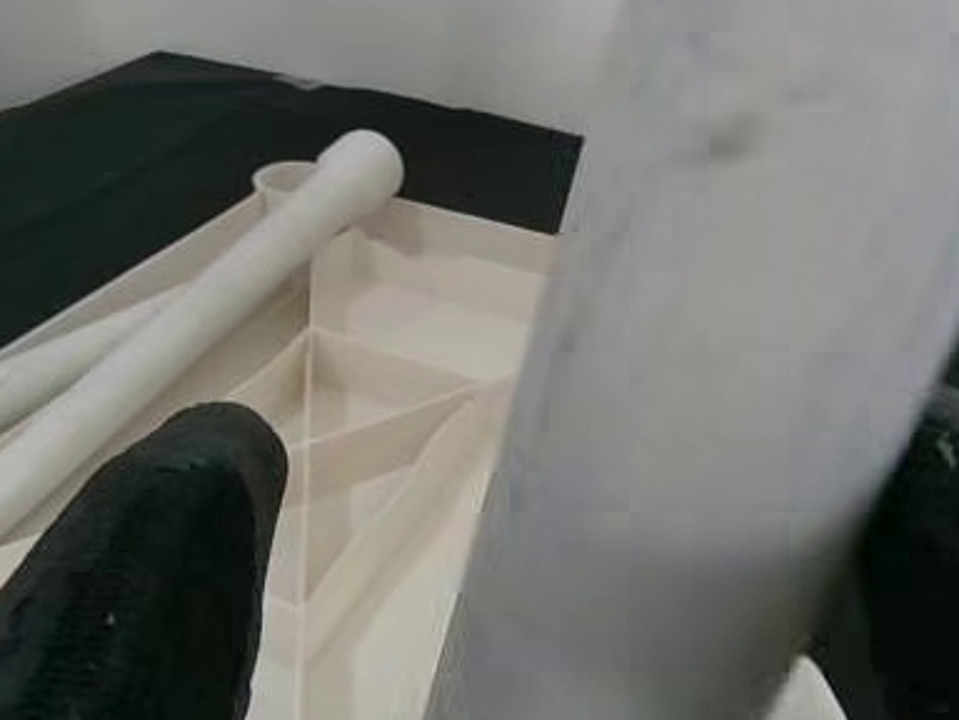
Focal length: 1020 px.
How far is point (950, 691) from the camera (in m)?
0.073
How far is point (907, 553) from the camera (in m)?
0.078
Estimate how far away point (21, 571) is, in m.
0.072
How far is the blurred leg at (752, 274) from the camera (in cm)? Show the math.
Actual size ≈ 3.0 cm
Endpoints: (573, 188), (942, 366)
Size in pixels = √((942 − 573)² + (366 − 188)²) = 410 px
Distance = focal length × actual size / size in pixels = 1020 × 3.0 / 410 = 7.5 cm
